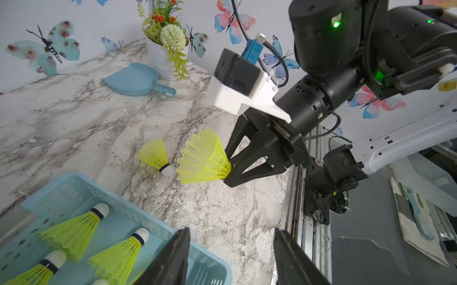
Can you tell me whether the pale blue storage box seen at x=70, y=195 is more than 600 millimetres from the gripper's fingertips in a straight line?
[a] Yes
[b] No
[b] No
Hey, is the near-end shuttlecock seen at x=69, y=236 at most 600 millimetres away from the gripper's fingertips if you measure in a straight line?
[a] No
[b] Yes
[b] Yes
